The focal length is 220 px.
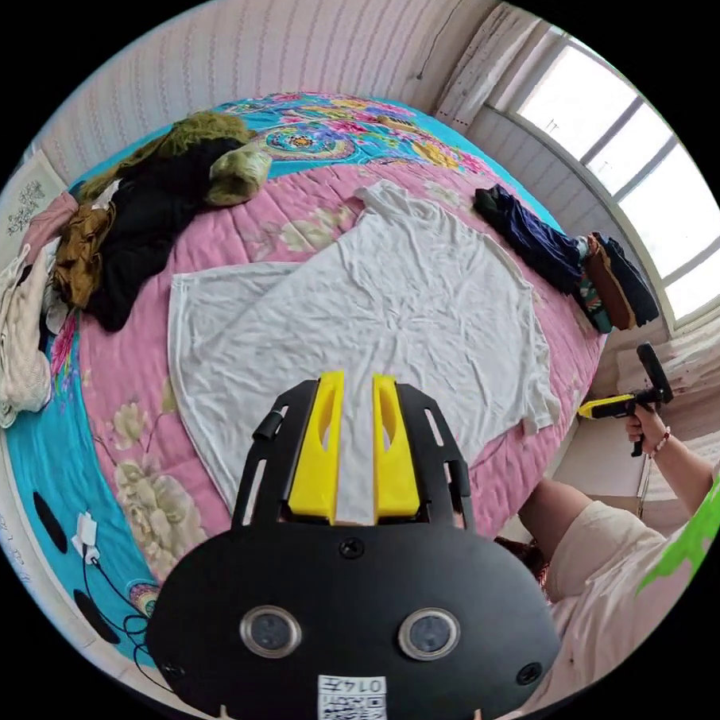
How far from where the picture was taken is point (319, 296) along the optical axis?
0.260 metres

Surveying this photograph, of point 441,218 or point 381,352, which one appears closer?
point 381,352

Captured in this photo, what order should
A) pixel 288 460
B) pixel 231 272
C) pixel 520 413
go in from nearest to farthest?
pixel 288 460, pixel 231 272, pixel 520 413

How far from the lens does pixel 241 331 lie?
22.5cm

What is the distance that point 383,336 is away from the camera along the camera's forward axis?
0.873 feet

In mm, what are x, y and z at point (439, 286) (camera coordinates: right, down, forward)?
(122, -114, 323)

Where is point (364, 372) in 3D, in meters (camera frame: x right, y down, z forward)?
(0.005, 0.013, 0.244)

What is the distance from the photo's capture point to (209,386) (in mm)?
200

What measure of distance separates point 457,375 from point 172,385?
34.1 centimetres

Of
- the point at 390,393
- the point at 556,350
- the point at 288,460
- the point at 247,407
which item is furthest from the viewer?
the point at 556,350

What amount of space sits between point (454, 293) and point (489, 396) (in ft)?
0.543

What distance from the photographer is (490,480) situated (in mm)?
240

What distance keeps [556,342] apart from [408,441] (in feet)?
1.611

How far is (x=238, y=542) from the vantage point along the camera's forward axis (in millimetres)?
41

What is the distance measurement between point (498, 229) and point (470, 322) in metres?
0.316

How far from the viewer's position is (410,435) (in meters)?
0.082

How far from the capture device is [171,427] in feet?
0.582

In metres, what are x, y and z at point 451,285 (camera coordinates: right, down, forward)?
(0.146, -0.120, 0.331)

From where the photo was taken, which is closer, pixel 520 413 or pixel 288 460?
pixel 288 460

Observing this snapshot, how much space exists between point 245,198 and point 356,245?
7.96 inches

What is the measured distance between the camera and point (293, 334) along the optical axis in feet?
0.778

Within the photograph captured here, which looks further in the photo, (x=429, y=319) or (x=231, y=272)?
(x=429, y=319)

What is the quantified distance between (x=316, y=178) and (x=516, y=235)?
0.447 m
